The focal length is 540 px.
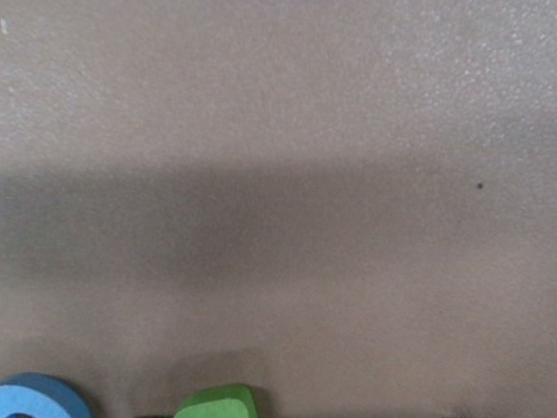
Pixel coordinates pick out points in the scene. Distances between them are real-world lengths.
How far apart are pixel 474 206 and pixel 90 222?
0.098m

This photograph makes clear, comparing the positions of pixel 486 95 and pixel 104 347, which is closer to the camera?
pixel 486 95

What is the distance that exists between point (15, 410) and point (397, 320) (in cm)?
10.4

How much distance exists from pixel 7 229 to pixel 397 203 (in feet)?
0.336

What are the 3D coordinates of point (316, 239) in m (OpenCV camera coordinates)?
(0.010, 0.008, 0.137)

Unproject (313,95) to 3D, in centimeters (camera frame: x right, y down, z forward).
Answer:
(0.9, -2.8, 13.2)

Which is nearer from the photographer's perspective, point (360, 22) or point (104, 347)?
point (360, 22)

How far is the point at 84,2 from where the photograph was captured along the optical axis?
0.137 meters

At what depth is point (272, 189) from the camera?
136 mm

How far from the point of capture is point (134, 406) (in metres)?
0.150

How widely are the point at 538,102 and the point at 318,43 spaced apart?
0.178 feet

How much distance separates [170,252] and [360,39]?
71mm

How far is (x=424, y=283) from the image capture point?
0.134 metres

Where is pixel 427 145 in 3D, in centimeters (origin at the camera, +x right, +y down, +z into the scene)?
(3.6, -1.6, 13.0)

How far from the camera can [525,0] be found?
0.401 feet

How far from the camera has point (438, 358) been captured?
0.446 ft

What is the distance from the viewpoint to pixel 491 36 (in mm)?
124

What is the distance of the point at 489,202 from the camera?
5.08 inches

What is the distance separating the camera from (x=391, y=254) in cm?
13.4
